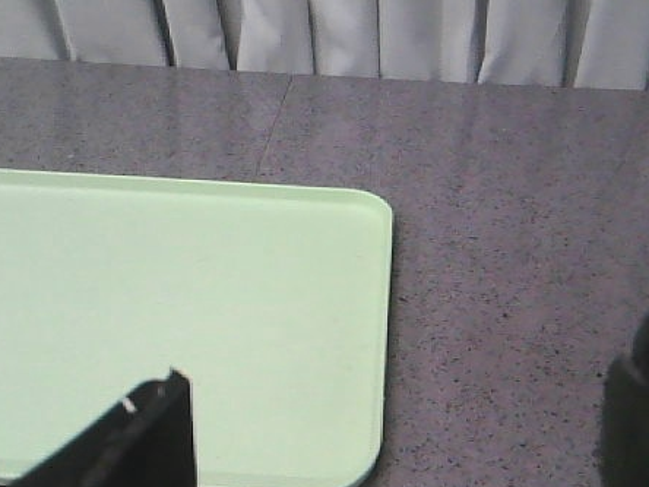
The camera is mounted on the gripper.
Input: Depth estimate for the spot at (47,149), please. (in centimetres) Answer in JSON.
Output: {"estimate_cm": 61.6}
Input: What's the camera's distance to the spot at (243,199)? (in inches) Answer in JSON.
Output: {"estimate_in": 21.5}
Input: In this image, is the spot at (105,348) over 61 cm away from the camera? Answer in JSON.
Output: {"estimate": false}
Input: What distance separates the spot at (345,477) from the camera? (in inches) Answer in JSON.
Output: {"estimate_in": 13.4}
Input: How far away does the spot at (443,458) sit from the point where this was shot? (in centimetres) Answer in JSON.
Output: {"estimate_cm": 35.7}
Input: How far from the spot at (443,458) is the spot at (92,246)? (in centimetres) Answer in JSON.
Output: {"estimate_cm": 27.7}
